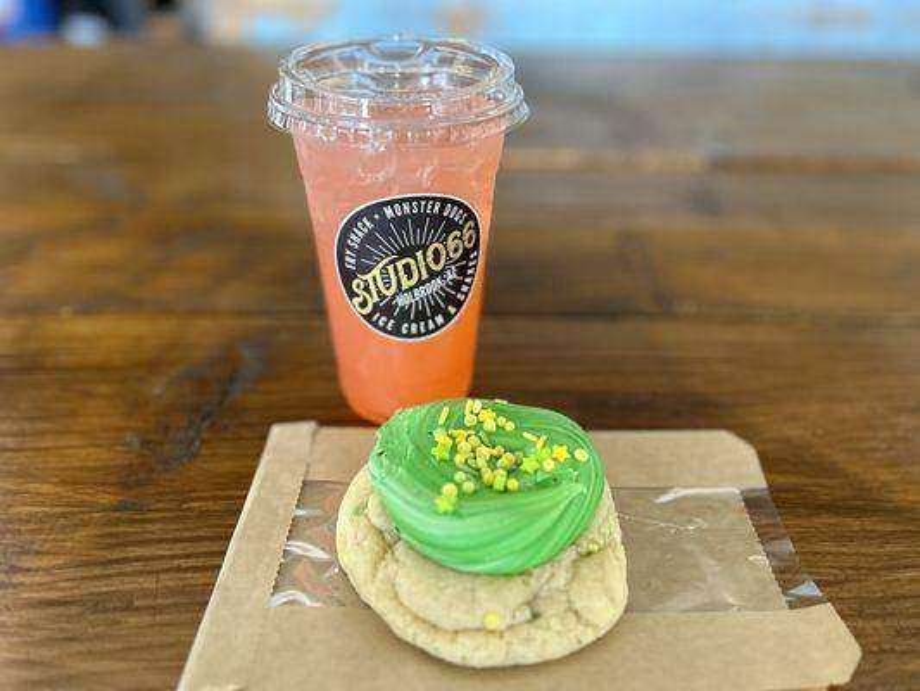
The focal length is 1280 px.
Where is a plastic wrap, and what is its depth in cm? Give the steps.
Location: (655, 543)
Edges: (287, 548), (794, 553)
Span in the image = sqrt((794 - 287)^2 + (553 - 548)^2) = 507 px
True span: about 18.1 cm
Depth = focal length * true span / span in the image = 1280 * 18.1 / 507 = 45.7 cm
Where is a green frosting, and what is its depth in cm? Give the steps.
Location: (487, 508)
Edges: (370, 474), (599, 496)
Span in the image = sqrt((599 - 370)^2 + (496 - 474)^2) = 230 px
True span: about 7.7 cm
Depth = focal length * true span / span in the image = 1280 * 7.7 / 230 = 42.9 cm
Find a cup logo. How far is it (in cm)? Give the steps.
Location: (409, 263)
Edges: (361, 318), (463, 201)
Span in the image = sqrt((463 - 361)^2 + (318 - 201)^2) = 155 px
True span: about 5.9 cm
Depth = focal length * true span / span in the image = 1280 * 5.9 / 155 = 48.7 cm
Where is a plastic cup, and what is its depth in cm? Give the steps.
Location: (399, 202)
Edges: (396, 37), (403, 406)
Span in the image = sqrt((403 - 396)^2 + (406 - 37)^2) = 369 px
True span: about 14.0 cm
Depth = focal length * true span / span in the image = 1280 * 14.0 / 369 = 48.6 cm
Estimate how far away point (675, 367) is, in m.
0.57
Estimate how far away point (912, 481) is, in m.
0.50
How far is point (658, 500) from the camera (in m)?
0.48
